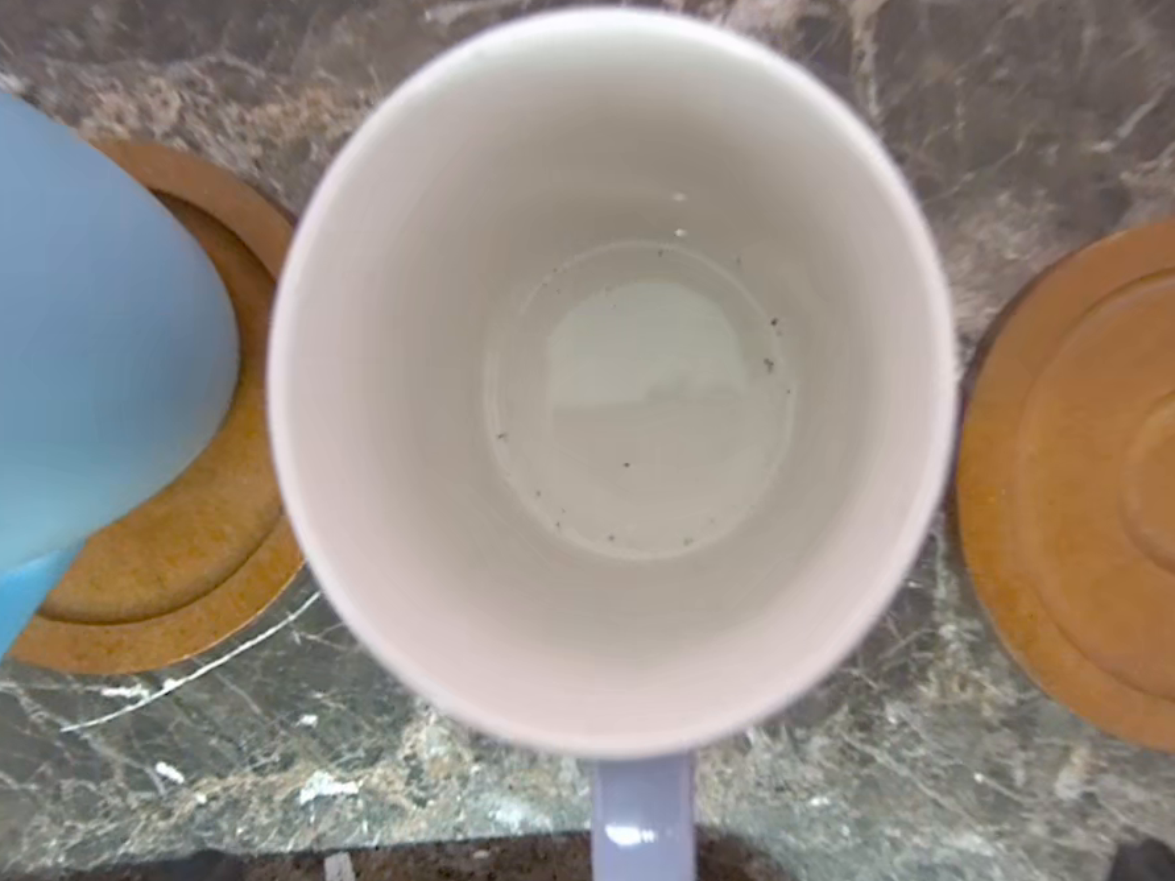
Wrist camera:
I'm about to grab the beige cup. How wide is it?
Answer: About 8.6 cm across.
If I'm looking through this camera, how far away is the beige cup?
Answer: 19.8 cm or so.
